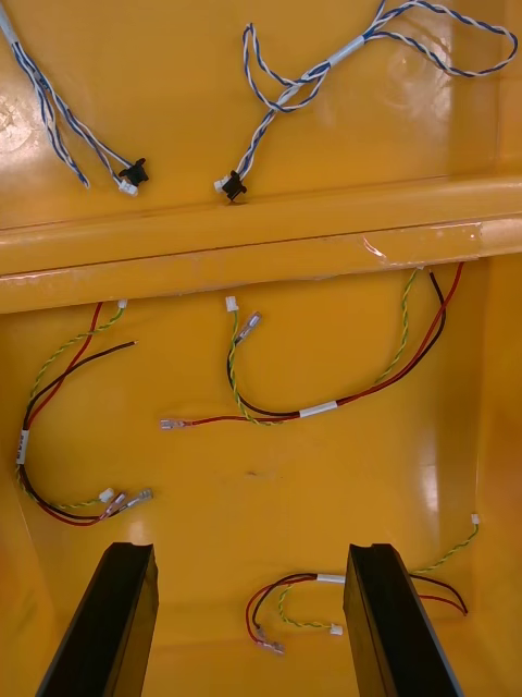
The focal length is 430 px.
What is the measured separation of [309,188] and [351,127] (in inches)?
1.42

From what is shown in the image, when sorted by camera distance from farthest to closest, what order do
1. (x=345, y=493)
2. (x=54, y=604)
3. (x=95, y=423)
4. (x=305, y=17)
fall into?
1. (x=54, y=604)
2. (x=345, y=493)
3. (x=95, y=423)
4. (x=305, y=17)

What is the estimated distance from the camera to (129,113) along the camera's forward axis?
212mm

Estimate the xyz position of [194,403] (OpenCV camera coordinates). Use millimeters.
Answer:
(-35, 33, 259)

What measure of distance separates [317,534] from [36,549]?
0.623 feet

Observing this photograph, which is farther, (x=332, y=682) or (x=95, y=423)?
(x=332, y=682)

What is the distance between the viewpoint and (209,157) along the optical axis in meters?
0.219

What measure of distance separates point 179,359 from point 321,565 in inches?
6.95

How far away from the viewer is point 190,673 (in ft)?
0.993

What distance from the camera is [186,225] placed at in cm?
16.9

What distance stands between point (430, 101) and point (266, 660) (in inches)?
14.52

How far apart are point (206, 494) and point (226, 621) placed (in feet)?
0.358

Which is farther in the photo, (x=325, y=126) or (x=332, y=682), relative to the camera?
(x=332, y=682)

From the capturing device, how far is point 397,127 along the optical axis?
8.58 inches

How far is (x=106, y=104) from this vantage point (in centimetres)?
21.0

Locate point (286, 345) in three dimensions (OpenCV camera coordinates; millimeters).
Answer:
(20, -1, 250)

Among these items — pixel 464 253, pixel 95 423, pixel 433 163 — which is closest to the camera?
pixel 464 253

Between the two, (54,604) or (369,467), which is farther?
(54,604)

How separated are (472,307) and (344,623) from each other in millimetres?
243

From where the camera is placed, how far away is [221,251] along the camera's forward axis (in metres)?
0.172

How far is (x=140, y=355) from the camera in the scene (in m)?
0.249

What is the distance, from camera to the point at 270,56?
206 millimetres

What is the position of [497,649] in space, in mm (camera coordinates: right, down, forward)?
(166, 204, 287)
